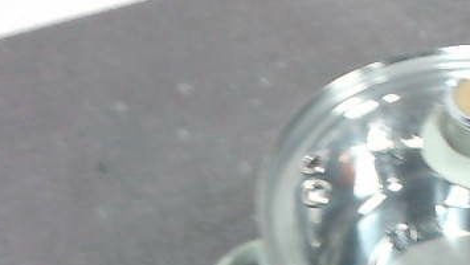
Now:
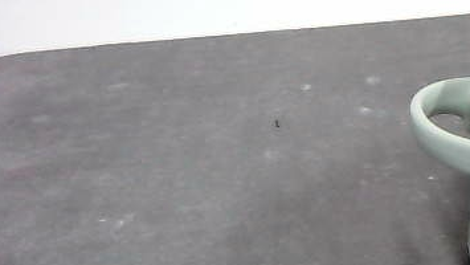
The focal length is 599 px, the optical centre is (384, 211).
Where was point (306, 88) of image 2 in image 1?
[121, 108]
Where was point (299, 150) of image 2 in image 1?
[131, 201]
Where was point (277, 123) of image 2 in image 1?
[101, 167]
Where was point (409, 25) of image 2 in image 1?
out of view
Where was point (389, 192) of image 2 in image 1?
[221, 241]
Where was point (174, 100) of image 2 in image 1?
out of view
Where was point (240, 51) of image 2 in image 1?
[40, 57]
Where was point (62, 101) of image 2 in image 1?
out of view
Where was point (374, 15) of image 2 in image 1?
out of view
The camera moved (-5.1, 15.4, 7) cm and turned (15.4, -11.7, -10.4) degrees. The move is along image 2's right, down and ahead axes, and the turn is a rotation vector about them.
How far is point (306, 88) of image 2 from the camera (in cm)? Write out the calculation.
Same point in image 1: (121, 108)
Lens distortion: small
Without the rotation = (121, 108) rotated by (-15.4, 11.7, 10.4) degrees = (266, 240)
Shift in y = 240 - 88 = 152 px
Pixels from centre = 240 - 211 = 29 px
Depth = (focal length * move down - pixels from centre * move ahead) / shift = (599 * 15.4 - 29 * 7) / 152 = (9224.6 - 203) / 152 = 9021.6 / 152 = 59.4 cm
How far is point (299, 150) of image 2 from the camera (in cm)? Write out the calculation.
Same point in image 1: (131, 201)
Lens distortion: small
Without the rotation = (131, 201) rotated by (-15.4, 11.7, 10.4) degrees = (253, 327)
Shift in y = 327 - 150 = 177 px
Pixels from centre = 327 - 211 = 116 px
Depth = (focal length * move down - pixels from centre * move ahead) / shift = (599 * 15.4 - 116 * 7) / 177 = (9224.6 - 812) / 177 = 8412.6 / 177 = 47.5 cm
